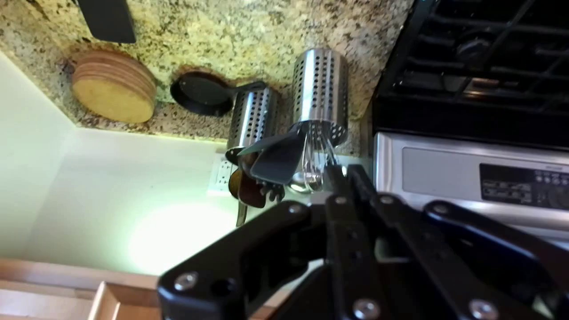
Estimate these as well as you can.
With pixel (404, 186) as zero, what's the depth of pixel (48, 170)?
11.6 cm
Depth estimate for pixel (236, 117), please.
77.9 cm
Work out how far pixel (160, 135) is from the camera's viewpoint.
87.0 cm
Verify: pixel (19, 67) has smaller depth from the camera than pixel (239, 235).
no
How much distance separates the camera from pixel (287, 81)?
77.8 cm
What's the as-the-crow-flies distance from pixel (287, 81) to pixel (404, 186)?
35.7 cm
